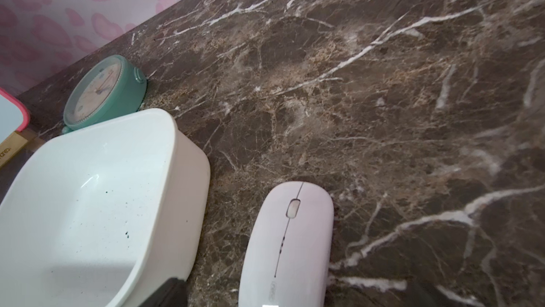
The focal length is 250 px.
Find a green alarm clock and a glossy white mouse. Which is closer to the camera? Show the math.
Green alarm clock: at (109, 92), depth ≈ 34.6 cm
Glossy white mouse: at (286, 261), depth ≈ 16.1 cm
Depths: 16.1 < 34.6
Closer to the camera: glossy white mouse
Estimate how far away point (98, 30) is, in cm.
55.2
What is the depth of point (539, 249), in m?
0.140
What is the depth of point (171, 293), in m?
0.087
